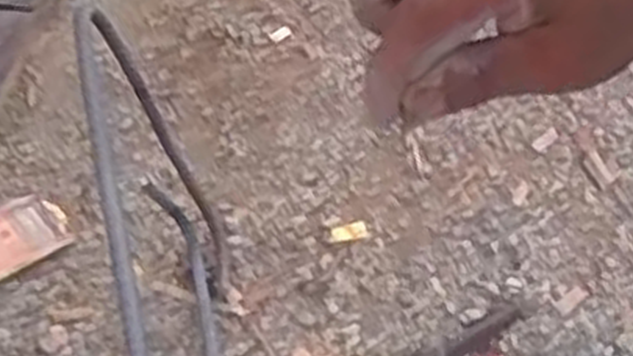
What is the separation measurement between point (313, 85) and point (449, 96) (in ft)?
2.010

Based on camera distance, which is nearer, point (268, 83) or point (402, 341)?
point (402, 341)

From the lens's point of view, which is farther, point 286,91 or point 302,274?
point 286,91

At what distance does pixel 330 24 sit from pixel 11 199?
1.121 ft

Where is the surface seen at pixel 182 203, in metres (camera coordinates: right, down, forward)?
(-0.115, 0.023, 0.929)

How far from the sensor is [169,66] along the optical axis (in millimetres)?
1024

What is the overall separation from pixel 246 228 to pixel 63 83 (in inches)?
9.57

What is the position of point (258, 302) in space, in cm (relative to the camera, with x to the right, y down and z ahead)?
(-4.6, 9.8, 84.7)

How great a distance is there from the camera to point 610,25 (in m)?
0.393

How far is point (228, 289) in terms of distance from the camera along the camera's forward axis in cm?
85.7

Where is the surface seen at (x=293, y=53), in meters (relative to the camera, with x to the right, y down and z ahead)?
(-0.022, -0.118, 1.036)

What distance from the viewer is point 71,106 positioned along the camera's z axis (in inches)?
38.95

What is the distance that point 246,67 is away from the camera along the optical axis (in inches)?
40.41

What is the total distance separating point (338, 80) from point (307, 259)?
0.210 m

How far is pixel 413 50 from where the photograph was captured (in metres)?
0.384

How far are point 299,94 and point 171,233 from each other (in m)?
0.192

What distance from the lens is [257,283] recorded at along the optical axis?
0.859m

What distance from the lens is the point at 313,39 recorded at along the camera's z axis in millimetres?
1041

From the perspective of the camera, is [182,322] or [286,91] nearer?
[182,322]

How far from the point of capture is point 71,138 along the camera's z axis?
3.142 feet

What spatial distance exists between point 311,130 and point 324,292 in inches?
6.98
